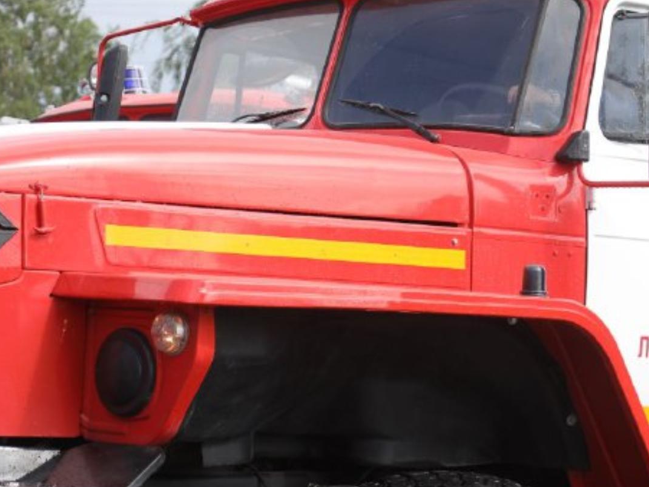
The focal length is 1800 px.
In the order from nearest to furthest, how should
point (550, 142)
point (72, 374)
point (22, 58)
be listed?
point (72, 374) < point (550, 142) < point (22, 58)

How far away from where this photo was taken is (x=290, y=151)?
15.7 feet

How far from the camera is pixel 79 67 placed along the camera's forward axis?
137 ft

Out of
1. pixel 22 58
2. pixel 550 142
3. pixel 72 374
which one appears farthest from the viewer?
pixel 22 58

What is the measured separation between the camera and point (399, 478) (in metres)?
4.79

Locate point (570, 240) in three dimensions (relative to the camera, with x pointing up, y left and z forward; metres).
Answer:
(0.01, -0.72, 5.21)

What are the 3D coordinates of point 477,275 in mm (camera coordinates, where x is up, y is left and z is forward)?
(-89, -427, 4992)

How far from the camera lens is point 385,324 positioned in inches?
187

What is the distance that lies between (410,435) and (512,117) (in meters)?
0.98

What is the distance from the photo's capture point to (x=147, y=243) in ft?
14.6

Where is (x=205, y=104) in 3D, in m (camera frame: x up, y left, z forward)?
(0.49, 0.42, 6.30)

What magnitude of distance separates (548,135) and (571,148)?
8 centimetres

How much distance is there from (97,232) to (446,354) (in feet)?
3.57

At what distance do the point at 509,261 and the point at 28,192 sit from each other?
1453mm

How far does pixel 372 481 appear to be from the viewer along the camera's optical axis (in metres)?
4.99

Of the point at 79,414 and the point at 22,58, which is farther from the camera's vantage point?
the point at 22,58

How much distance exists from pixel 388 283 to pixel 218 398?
0.62 metres

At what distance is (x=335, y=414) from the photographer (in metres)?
4.92

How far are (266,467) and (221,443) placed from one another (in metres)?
0.44

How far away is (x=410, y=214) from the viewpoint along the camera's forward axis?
4862 mm

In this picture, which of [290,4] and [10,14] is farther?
[10,14]

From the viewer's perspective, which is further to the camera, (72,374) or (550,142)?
(550,142)

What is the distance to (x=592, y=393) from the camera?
4934 millimetres
